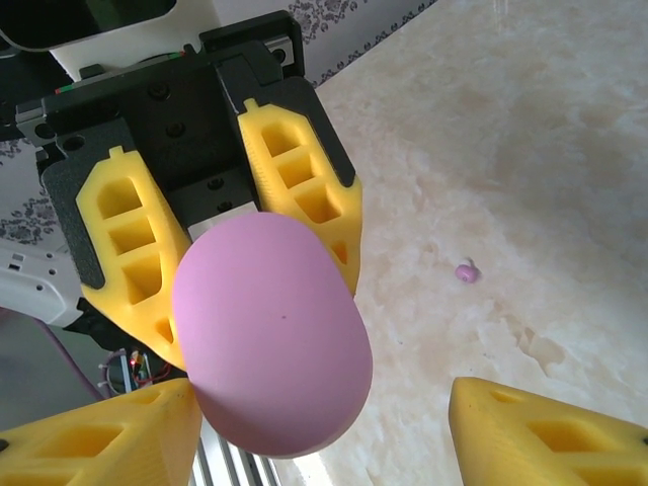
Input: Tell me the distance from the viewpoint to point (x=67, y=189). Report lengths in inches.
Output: approx. 4.2 inches
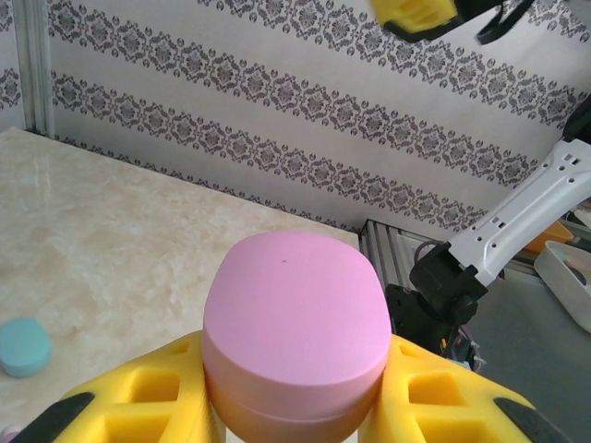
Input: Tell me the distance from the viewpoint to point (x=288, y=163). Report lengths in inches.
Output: approx. 29.9 inches
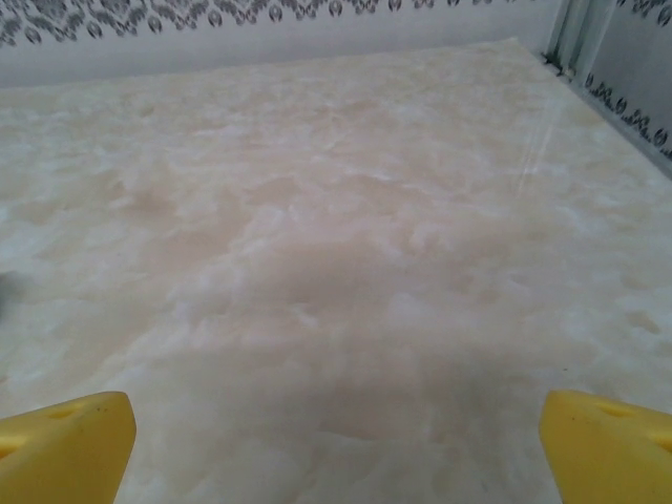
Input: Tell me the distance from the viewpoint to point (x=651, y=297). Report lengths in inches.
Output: approx. 7.9 inches
